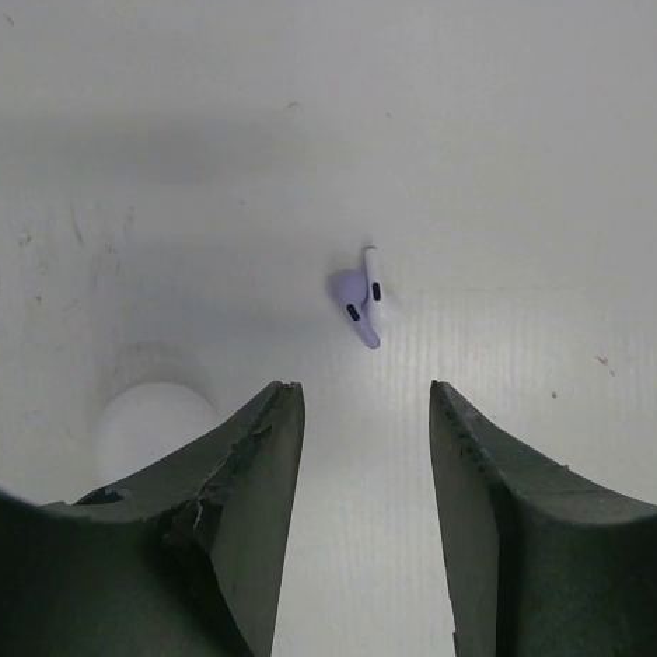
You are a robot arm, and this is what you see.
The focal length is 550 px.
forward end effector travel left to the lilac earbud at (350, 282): 7.7 cm
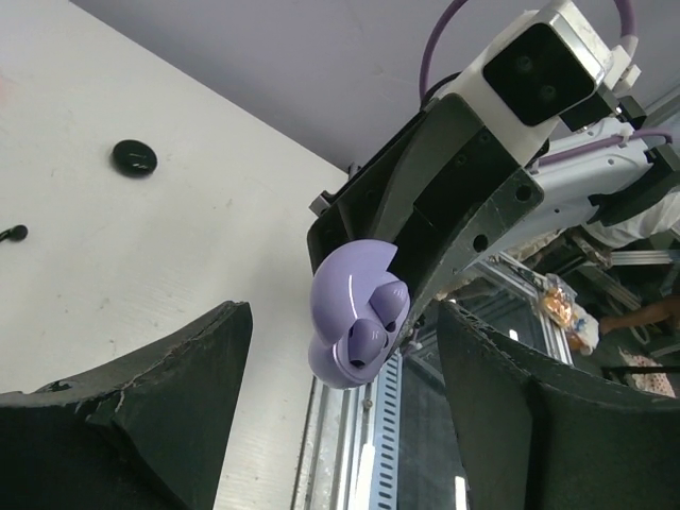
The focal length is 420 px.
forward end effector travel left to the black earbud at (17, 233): 17.6 cm
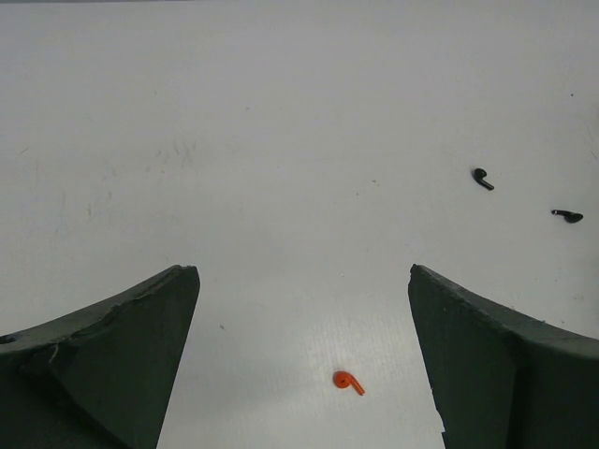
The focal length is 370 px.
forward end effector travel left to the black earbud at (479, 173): 26.1 cm
